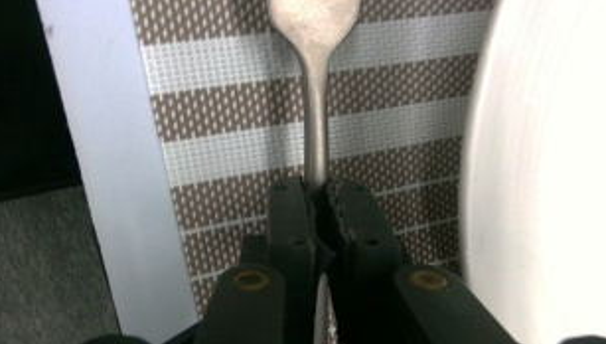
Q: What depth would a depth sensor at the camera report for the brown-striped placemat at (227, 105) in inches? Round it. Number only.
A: 4
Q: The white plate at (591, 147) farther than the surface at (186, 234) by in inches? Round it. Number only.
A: 1
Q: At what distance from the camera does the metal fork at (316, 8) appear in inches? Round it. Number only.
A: 3
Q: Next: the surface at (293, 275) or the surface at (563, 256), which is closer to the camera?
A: surface at (293, 275)
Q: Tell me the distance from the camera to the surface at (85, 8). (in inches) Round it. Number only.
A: 4
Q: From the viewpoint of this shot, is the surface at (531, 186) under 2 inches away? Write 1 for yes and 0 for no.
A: 0
